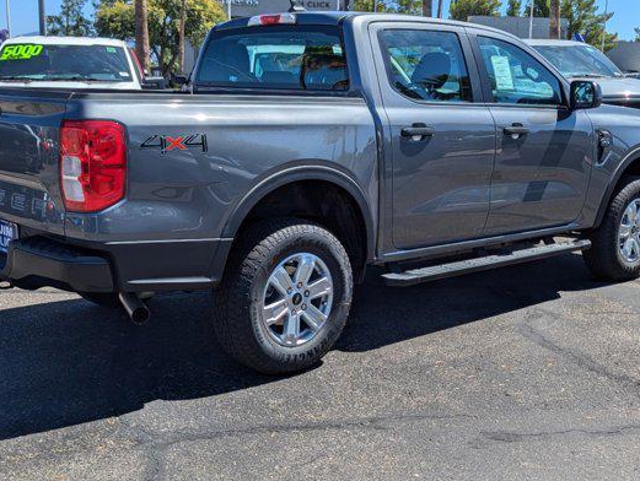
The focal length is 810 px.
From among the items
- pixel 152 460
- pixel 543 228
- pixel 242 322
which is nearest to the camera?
pixel 152 460

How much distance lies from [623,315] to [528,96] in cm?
162

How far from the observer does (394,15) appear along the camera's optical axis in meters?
4.86

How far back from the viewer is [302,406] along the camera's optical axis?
390cm

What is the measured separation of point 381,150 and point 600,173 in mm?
2230

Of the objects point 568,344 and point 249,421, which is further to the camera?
point 568,344

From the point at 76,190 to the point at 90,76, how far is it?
717 cm

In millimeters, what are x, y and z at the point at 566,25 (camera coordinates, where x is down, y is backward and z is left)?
(-17997, -67622, -20602)

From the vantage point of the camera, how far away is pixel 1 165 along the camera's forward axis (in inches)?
152

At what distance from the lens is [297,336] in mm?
4225

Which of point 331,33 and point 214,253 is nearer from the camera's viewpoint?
point 214,253

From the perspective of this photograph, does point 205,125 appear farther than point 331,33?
No

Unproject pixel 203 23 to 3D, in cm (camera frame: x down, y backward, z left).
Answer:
(-1335, -4949, 719)

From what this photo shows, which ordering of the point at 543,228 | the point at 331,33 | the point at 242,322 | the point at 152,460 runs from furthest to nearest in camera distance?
the point at 543,228, the point at 331,33, the point at 242,322, the point at 152,460

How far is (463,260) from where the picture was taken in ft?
17.0

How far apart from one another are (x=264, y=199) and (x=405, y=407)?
126 cm

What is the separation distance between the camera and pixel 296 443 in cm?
351

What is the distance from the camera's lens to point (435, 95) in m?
4.85

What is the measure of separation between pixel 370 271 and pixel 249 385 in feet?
8.23

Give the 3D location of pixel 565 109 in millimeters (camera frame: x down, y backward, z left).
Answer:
(-901, -5589, -1692)

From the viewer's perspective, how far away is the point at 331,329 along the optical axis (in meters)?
4.35

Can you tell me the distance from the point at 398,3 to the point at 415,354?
2512 inches

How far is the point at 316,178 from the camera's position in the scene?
411 cm
